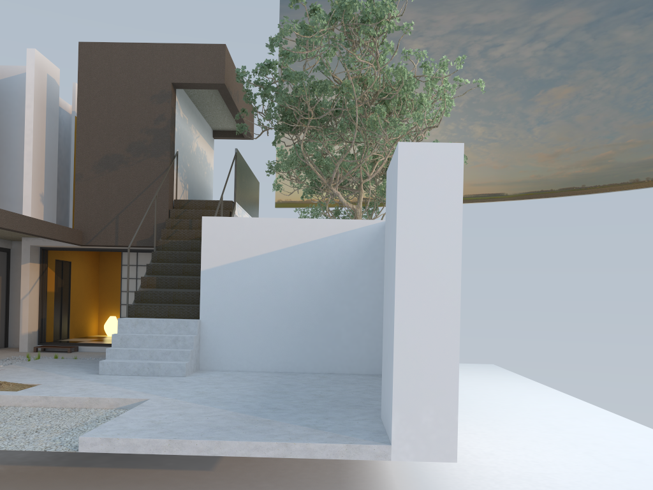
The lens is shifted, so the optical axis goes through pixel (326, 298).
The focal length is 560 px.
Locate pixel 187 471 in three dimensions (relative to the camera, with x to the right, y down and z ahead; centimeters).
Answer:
(-145, 180, 587)

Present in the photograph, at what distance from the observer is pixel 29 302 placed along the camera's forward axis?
1077 cm

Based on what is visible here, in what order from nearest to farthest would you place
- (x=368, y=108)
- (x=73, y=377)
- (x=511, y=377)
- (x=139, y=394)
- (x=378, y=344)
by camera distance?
(x=139, y=394) → (x=73, y=377) → (x=378, y=344) → (x=368, y=108) → (x=511, y=377)

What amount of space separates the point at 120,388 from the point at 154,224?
4690 mm

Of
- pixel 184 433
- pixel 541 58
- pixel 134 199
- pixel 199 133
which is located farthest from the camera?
pixel 541 58

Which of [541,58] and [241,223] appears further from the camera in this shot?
[541,58]

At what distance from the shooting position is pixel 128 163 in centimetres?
1041

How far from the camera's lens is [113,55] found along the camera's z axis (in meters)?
10.4

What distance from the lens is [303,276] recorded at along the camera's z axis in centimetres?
821

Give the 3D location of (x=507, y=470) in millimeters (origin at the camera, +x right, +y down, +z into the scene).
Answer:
(1984, 1883, 6158)

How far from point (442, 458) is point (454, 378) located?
594 millimetres

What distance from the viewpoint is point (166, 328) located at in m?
8.08

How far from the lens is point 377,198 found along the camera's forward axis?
16.4 meters

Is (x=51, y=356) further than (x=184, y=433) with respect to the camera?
Yes

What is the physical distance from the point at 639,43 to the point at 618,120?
238cm

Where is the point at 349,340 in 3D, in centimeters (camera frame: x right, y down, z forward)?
(34, 61, 819)

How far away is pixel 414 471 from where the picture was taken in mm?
6033

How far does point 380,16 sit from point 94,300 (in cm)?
957

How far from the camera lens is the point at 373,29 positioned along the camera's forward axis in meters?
7.63

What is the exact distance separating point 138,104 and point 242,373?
18.8 ft

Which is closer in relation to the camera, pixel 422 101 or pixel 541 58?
pixel 422 101

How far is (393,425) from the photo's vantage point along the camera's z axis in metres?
4.16

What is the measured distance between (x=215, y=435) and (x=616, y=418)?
7.45 meters
